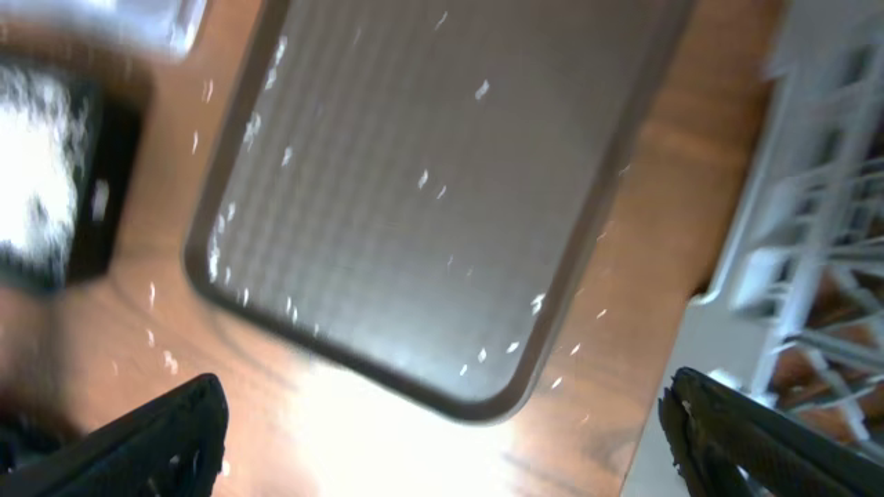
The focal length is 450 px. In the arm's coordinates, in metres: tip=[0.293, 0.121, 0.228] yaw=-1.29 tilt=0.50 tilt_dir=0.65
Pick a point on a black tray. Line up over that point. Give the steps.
Black tray: pixel (412, 267)
Where the gripper would land: (501, 305)
Error right in the image ≈ -0.068 m
Error up in the image ≈ 0.027 m
Image right, in the arm's axes = (cos(yaw), sin(yaw)) = (cos(-1.29), sin(-1.29)) = (0.277, -0.961)
Image up, in the arm's axes = (-sin(yaw), cos(yaw)) = (0.961, 0.277)
Move = error right · image right + error up · image up = -0.068 · (0.277, -0.961) + 0.027 · (0.961, 0.277) = (0.007, 0.073) m
Target = tip + move = (0.293, 0.121) + (0.007, 0.073) = (0.300, 0.194) m
Length of the move = √(0.007² + 0.073²) = 0.073 m
Already lined up (within 0.02 m)? 0.073 ≥ 0.02, so no
